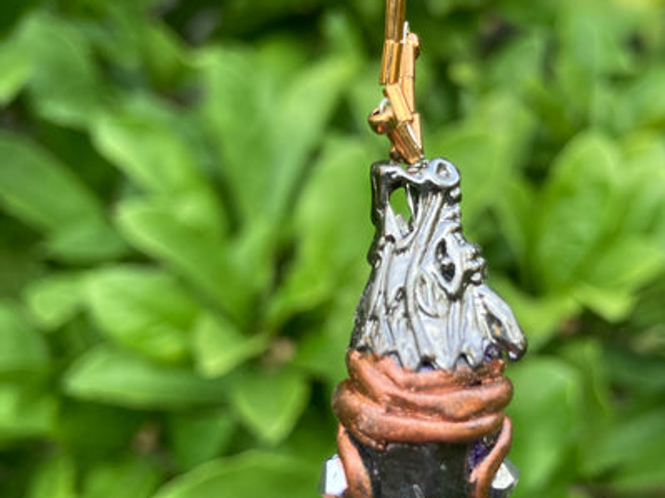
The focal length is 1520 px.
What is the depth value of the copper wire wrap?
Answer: The copper wire wrap is at a depth of 20.9 centimeters.
